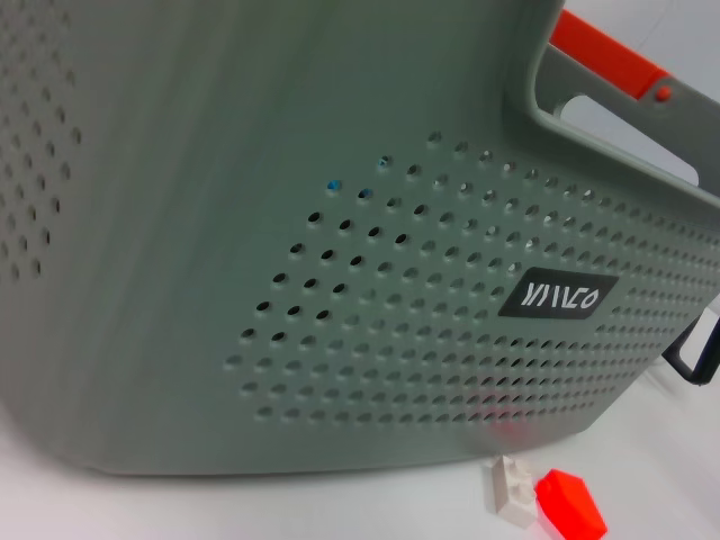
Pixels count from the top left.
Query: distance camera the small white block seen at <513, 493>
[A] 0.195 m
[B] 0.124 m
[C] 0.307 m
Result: C
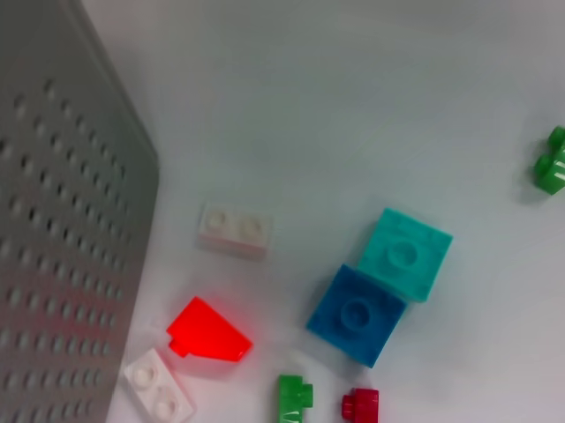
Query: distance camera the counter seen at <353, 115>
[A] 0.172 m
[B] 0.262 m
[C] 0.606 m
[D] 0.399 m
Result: B
